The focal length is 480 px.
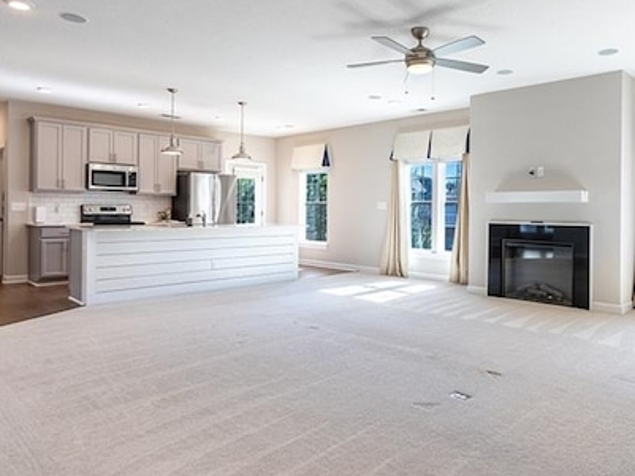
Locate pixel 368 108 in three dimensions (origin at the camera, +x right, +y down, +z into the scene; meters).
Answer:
(0.86, -2.15, 7.76)

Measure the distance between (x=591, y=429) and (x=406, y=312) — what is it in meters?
3.07

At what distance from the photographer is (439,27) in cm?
413

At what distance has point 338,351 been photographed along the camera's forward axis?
13.5 ft

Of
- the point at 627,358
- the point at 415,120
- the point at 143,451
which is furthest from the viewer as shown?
the point at 415,120

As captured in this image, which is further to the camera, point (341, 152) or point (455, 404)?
point (341, 152)

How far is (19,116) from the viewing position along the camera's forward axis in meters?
8.27

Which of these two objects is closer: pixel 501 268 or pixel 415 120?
pixel 501 268

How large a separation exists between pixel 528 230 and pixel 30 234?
7659mm

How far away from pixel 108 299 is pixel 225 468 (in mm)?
4715

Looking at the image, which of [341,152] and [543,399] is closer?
[543,399]

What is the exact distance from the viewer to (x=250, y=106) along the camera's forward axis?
26.1ft

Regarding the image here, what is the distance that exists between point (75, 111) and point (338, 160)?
4.65 meters

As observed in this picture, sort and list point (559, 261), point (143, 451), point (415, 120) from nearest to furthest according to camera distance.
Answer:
1. point (143, 451)
2. point (559, 261)
3. point (415, 120)

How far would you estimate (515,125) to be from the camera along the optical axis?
20.4 feet

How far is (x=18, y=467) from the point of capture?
2498 mm

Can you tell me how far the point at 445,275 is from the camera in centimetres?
794

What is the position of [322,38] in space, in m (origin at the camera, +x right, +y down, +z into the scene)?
(0.06, -1.94, 4.60)

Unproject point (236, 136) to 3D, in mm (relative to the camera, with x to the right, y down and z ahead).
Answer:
(-1679, -2206, 10604)

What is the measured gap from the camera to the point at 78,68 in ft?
20.2

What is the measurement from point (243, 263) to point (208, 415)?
4965 mm

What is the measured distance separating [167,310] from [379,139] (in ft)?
16.1

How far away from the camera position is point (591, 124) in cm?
537
